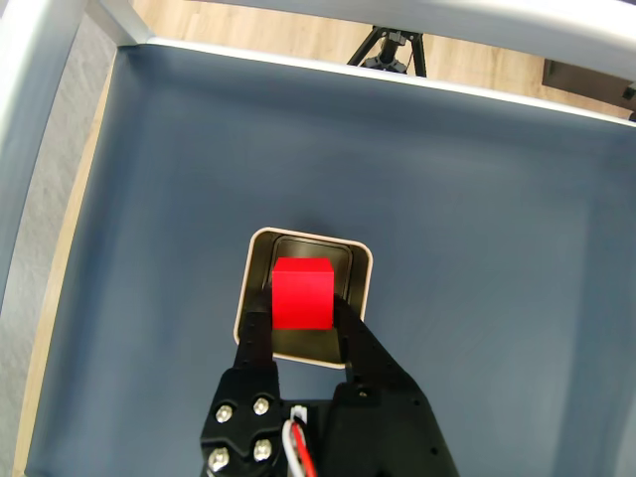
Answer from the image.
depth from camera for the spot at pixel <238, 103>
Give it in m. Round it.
Estimated at 0.22 m.
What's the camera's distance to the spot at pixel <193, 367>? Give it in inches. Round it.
About 9 in from the camera.
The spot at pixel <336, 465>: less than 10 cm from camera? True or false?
True.
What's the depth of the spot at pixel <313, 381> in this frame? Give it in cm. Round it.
I'd estimate 22 cm.
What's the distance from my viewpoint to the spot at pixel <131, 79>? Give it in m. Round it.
I'd say 0.22 m.
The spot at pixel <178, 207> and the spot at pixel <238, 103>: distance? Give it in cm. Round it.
About 11 cm.
